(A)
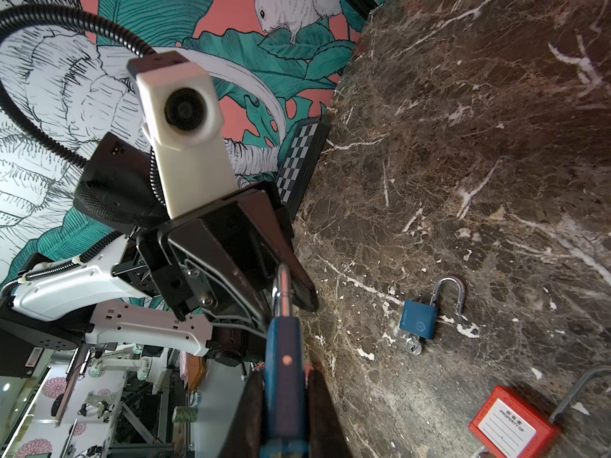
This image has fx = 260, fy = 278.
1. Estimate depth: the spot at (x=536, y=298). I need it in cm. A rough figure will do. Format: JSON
{"estimate_cm": 25}
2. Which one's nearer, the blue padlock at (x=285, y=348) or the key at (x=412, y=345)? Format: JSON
{"estimate": "blue padlock"}
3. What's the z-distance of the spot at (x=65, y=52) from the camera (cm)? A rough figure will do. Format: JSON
{"estimate_cm": 49}
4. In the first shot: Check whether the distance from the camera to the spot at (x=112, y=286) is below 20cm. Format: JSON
{"estimate": false}
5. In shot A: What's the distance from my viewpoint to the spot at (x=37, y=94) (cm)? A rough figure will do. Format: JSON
{"estimate_cm": 49}
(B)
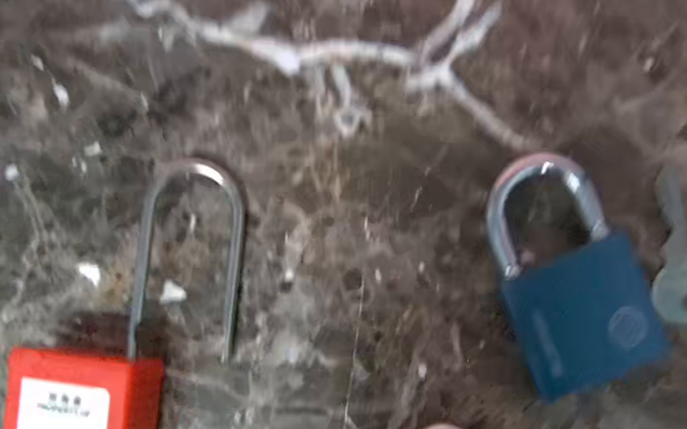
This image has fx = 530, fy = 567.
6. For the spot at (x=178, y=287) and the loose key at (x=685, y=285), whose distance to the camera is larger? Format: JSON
{"estimate": "spot at (x=178, y=287)"}
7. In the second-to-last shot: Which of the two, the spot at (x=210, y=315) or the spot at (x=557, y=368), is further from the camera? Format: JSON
{"estimate": "spot at (x=557, y=368)"}
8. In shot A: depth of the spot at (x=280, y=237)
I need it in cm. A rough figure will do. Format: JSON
{"estimate_cm": 14}
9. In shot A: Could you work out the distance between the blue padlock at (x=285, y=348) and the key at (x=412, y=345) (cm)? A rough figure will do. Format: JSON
{"estimate_cm": 28}
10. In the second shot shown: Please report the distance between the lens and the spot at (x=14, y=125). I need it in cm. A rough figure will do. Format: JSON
{"estimate_cm": 19}
